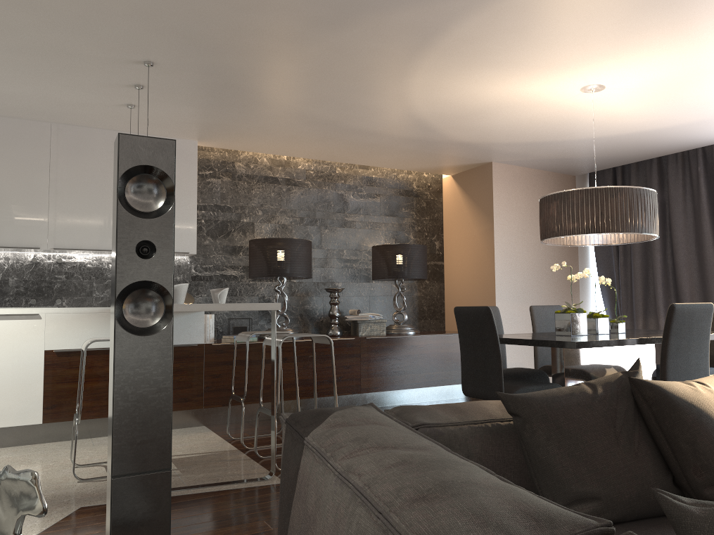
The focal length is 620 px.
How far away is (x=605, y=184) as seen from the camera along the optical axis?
7.00 metres

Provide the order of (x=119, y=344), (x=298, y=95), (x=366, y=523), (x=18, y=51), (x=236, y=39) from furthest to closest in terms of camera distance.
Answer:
(x=298, y=95) > (x=18, y=51) > (x=236, y=39) > (x=119, y=344) > (x=366, y=523)

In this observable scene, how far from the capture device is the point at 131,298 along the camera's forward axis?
1122 mm

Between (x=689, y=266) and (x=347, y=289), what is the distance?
3.61 meters

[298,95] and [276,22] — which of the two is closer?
[276,22]

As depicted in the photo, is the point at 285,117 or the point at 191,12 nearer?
the point at 191,12

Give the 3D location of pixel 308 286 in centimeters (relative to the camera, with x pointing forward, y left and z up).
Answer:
(653, 50, -20)

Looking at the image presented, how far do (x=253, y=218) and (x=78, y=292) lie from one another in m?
1.68

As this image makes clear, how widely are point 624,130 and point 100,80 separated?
4159 mm

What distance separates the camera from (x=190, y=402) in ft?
17.3

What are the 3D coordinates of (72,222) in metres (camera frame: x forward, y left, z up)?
(5.32, 2.30, 0.37)

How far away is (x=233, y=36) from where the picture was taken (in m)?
3.56

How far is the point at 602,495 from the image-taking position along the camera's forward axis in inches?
56.5

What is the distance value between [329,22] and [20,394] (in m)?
3.50

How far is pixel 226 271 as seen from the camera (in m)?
6.18

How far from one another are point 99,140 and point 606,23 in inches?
163

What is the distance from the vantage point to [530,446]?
1.53m

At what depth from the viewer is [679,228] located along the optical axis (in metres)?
6.19

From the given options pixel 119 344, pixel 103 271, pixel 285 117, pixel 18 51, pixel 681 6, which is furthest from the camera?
pixel 103 271

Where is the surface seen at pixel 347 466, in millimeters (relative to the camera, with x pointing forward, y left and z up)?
(1171, 18, -373)

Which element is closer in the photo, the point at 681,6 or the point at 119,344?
the point at 119,344

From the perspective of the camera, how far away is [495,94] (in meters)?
4.41

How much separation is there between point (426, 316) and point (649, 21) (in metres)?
4.42
